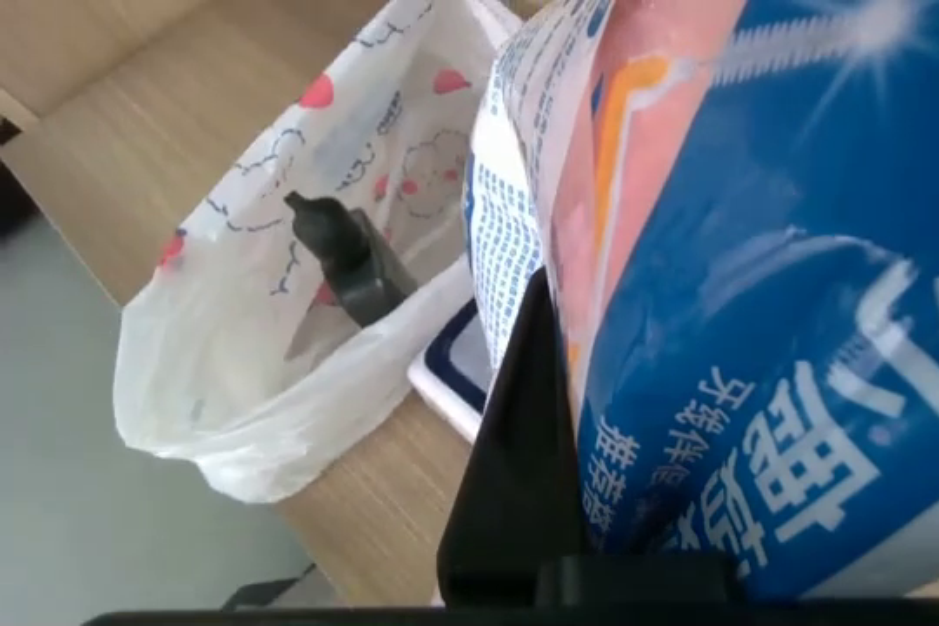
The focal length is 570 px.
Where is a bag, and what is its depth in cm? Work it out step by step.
Pixel: (256, 383)
Edge pixels: (232, 169), (447, 316)
Apparent size = √((447 - 232)² + (316 - 169)²) = 260 px
Physical size ≈ 15.9 cm
Distance = focal length · physical size / apparent size = 570 · 15.9 / 260 = 34.9 cm
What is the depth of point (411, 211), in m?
0.46
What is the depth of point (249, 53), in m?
0.59
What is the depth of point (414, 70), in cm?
41.1
